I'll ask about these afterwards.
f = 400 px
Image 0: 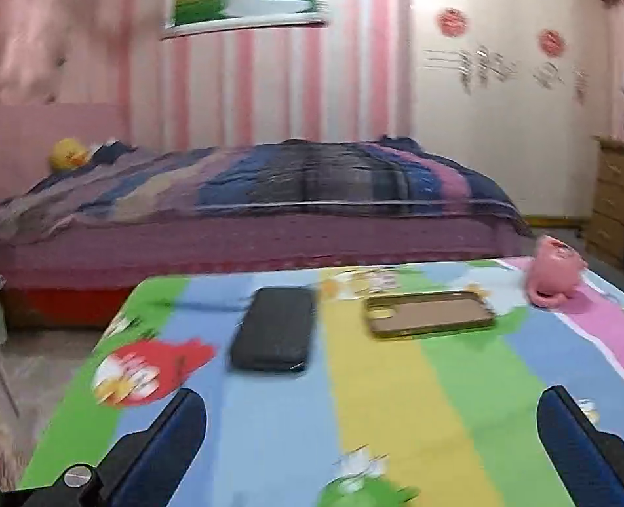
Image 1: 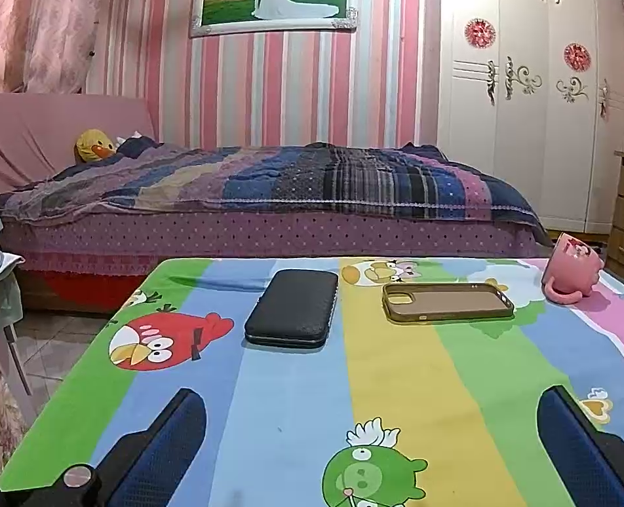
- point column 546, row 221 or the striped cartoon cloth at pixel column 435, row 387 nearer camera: the striped cartoon cloth at pixel column 435, row 387
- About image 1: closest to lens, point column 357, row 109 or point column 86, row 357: point column 86, row 357
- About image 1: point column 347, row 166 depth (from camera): 1.38 metres
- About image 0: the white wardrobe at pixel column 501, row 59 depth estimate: 2.29 metres
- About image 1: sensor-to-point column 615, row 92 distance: 2.20 metres
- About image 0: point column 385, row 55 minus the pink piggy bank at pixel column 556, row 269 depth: 2.42 metres
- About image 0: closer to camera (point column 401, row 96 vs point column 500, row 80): point column 500, row 80
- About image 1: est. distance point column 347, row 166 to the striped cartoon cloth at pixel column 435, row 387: 1.15 metres
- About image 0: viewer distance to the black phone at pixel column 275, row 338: 0.40 metres
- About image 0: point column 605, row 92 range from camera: 2.29 metres
